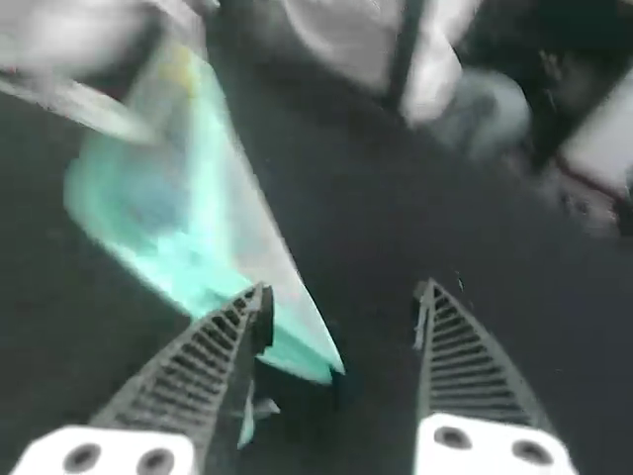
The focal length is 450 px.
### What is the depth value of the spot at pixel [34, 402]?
It's about 26.8 centimetres away.

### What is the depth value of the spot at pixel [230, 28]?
It's about 55.5 centimetres away.

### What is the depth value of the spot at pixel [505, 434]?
It's about 7.6 centimetres away.

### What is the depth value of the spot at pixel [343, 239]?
It's about 38.2 centimetres away.

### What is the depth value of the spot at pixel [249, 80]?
It's about 49.5 centimetres away.

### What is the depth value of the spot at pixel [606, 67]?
It's about 103.1 centimetres away.

